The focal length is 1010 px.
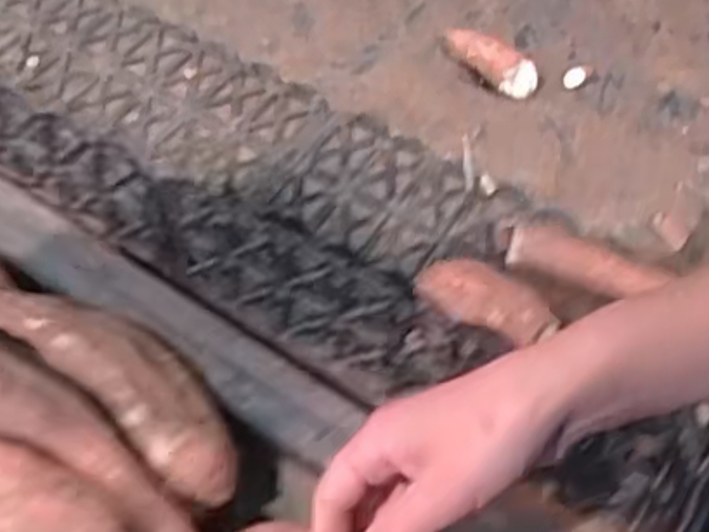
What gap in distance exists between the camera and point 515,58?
0.815m

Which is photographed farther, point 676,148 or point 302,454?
point 676,148

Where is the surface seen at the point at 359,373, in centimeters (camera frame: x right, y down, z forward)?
(0.4, 7.0, 67.2)

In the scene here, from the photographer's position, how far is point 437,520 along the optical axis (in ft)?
1.430

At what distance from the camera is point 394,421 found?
0.455 meters

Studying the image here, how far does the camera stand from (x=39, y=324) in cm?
63.6

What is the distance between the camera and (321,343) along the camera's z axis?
2.257 feet

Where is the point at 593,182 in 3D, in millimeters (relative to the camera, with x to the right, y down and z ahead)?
(188, -65, 776)

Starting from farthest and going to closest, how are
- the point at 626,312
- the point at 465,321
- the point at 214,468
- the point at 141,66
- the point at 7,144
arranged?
1. the point at 141,66
2. the point at 7,144
3. the point at 465,321
4. the point at 214,468
5. the point at 626,312

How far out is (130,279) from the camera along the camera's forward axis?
0.703 m

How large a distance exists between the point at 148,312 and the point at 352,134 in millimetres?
225

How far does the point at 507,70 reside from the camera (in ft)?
2.669

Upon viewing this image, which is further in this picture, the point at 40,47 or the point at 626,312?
the point at 40,47

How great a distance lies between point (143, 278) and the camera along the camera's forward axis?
2.314ft

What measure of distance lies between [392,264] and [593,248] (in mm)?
145

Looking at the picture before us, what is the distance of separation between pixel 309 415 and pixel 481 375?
21.6cm

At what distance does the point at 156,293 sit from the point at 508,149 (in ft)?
0.951

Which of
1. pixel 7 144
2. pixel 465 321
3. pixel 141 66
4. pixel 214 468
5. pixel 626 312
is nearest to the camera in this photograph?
pixel 626 312

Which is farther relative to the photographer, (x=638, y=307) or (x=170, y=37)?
(x=170, y=37)

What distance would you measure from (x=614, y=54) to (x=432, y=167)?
203 millimetres

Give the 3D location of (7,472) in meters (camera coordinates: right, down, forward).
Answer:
(-0.166, 0.099, 0.520)

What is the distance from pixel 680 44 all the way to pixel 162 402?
53.8cm

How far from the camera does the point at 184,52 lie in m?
0.851
